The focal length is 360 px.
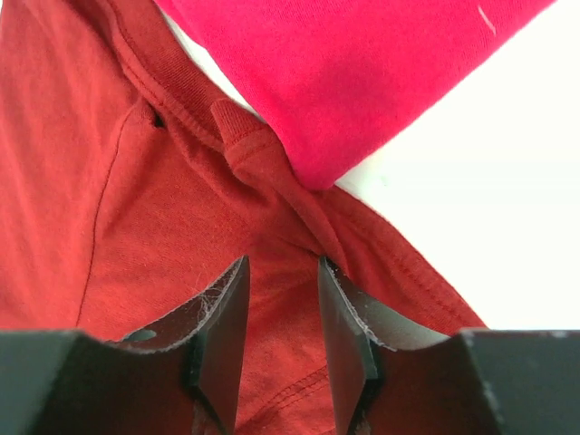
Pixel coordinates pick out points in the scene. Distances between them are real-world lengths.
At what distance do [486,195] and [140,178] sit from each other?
0.504ft

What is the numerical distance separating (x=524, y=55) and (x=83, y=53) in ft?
0.634

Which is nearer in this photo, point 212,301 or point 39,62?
point 212,301

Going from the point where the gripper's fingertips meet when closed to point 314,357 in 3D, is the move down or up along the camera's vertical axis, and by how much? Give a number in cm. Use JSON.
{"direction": "down", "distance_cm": 4.4}

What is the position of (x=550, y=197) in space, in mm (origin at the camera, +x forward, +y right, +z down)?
(121, 91, -7)

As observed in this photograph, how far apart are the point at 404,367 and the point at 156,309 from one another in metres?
0.172

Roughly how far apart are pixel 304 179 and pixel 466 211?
6.2cm

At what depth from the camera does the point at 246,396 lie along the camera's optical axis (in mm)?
179

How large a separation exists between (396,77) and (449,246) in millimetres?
66

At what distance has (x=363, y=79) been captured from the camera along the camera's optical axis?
127 millimetres

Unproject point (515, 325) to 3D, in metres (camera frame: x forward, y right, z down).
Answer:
(0.131, 0.085, 0.040)

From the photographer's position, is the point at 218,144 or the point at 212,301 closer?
the point at 212,301

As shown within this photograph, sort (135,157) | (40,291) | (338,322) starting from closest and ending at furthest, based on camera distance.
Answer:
1. (338,322)
2. (135,157)
3. (40,291)

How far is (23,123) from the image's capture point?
20.1cm

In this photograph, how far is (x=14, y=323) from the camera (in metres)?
0.232

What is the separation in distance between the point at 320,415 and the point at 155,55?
0.610ft

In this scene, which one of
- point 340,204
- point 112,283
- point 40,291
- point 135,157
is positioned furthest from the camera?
point 40,291

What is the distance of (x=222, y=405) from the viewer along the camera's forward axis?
0.088 m

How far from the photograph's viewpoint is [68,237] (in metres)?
0.203

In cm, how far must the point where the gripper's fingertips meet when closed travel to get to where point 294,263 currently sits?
1.1

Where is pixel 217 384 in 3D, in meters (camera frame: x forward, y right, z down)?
(0.084, -0.017, 0.039)

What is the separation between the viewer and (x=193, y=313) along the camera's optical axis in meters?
0.089

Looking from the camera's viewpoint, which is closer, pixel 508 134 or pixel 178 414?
pixel 178 414

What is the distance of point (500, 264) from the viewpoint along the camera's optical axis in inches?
5.11

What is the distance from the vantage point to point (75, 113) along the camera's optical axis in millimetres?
185

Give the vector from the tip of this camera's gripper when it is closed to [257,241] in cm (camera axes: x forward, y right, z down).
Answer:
(1.2, -1.2, -1.0)

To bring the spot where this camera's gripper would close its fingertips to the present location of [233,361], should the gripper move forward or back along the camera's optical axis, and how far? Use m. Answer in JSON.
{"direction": "back", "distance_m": 0.043}
